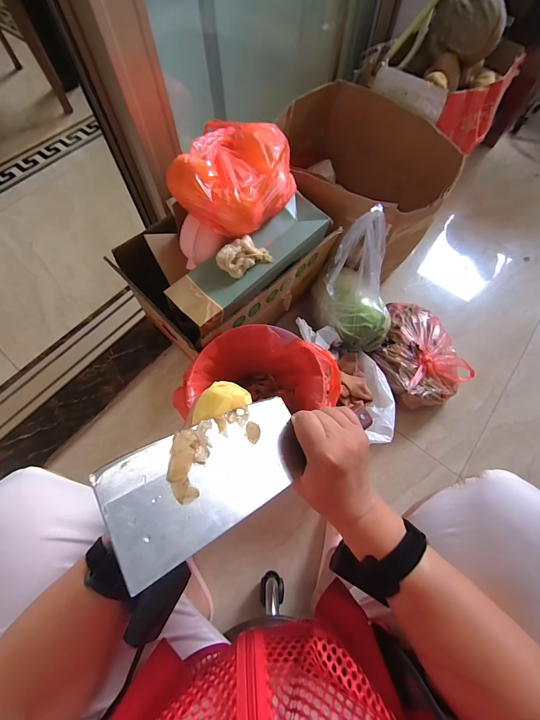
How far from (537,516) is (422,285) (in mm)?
828

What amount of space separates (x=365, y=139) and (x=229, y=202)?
672 millimetres

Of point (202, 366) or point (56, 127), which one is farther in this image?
point (56, 127)

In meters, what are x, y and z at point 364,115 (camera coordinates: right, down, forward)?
(0.271, -0.702, 0.860)

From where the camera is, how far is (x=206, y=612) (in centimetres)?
58.8

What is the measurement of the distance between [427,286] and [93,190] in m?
1.227

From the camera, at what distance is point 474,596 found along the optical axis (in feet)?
0.893

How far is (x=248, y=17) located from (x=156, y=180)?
52.8cm

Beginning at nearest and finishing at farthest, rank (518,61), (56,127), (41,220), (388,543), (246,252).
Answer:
(388,543)
(246,252)
(518,61)
(41,220)
(56,127)

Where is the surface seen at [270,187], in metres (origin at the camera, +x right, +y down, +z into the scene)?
(0.000, -0.308, 0.535)

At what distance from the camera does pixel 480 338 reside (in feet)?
2.872

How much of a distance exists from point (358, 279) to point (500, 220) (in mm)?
927

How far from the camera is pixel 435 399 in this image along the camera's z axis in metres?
0.748

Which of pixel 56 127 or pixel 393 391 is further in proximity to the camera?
pixel 56 127

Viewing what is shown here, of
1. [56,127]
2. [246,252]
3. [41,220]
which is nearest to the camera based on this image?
[246,252]

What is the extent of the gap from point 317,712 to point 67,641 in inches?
8.51

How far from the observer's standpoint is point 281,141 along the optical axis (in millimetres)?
593

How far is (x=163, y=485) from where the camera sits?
8.80 inches

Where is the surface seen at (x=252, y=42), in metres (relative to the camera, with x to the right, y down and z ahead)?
(-0.047, -0.858, 0.810)

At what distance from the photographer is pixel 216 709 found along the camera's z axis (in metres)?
0.239

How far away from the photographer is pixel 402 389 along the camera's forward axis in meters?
0.707

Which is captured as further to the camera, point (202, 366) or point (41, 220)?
point (41, 220)

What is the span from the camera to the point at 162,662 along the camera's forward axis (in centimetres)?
31.0
